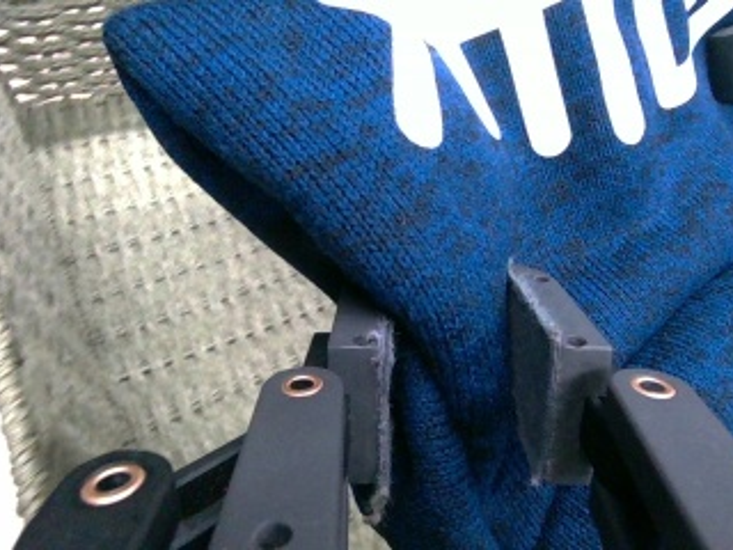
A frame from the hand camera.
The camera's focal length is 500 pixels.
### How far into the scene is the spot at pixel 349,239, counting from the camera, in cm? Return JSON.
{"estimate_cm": 8.1}

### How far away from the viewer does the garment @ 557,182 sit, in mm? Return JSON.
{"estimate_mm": 122}

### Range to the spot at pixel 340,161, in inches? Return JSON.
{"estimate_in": 3.1}

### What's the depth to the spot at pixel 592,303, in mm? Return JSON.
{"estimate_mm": 110}

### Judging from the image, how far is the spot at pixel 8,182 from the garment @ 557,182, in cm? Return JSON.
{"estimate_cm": 21.7}

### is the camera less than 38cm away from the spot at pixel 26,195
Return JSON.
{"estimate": true}

